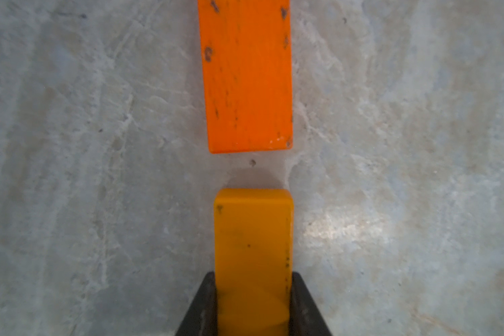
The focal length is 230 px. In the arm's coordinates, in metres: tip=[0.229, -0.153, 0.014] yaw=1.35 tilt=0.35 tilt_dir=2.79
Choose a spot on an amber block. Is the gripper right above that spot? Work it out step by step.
Amber block: at (253, 227)
Where the gripper would land: (254, 281)
Gap right in the picture: about 0.000 m
Gap up in the picture: about 0.028 m
Picture right, in the arm's axes = (cos(yaw), sin(yaw)) = (cos(1.35), sin(1.35)) = (0.219, 0.976)
Picture up, in the arm's axes = (-sin(yaw), cos(yaw)) = (-0.976, 0.219)
Move = gap right * picture right + gap up * picture up = 0.000 * (0.219, 0.976) + 0.028 * (-0.976, 0.219) = (-0.027, 0.006) m
New position = tip + move = (0.229, -0.153) + (-0.027, 0.006) = (0.202, -0.147) m
Distance to move = sqrt((-0.027)^2 + 0.006^2) = 0.028 m
Lined up (within 0.02 m)? 0.028 >= 0.02, so no
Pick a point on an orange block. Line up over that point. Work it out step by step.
Orange block: at (246, 52)
Where the gripper would land: (254, 281)
Gap right in the picture: about -0.002 m
Gap up in the picture: about 0.083 m
Picture right, in the arm's axes = (cos(yaw), sin(yaw)) = (cos(1.35), sin(1.35)) = (0.219, 0.976)
Picture up, in the arm's axes = (-sin(yaw), cos(yaw)) = (-0.976, 0.219)
Move = gap right * picture right + gap up * picture up = -0.002 * (0.219, 0.976) + 0.083 * (-0.976, 0.219) = (-0.081, 0.016) m
New position = tip + move = (0.229, -0.153) + (-0.081, 0.016) = (0.148, -0.137) m
Distance to move = sqrt((-0.081)^2 + 0.016^2) = 0.083 m
Lined up already (within 0.02 m)? 0.083 >= 0.02, so no
